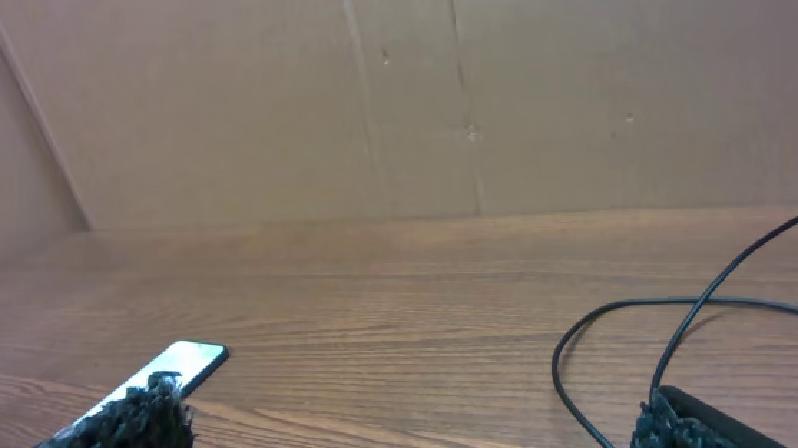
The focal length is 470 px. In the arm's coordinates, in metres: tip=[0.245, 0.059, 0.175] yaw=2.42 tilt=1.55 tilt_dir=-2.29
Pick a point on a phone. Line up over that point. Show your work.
Phone: at (192, 358)
Spot straight below the gripper: below the image
Offset right in the image ≈ -0.262 m
Offset up in the image ≈ 0.282 m
Image right, in the arm's axes = (cos(yaw), sin(yaw)) = (cos(2.42), sin(2.42)) = (-0.751, 0.661)
Image up, in the arm's axes = (-sin(yaw), cos(yaw)) = (-0.661, -0.751)
Move = offset right · image right + offset up · image up = -0.262 · (-0.751, 0.661) + 0.282 · (-0.661, -0.751) = (0.010, -0.385) m
Target = tip + move = (0.245, 0.059) + (0.010, -0.385) = (0.255, -0.326) m
Distance to move = √(0.010² + (-0.385)²) = 0.385 m
Lined up before the move (within 0.02 m)? 0.385 ≥ 0.02, so no
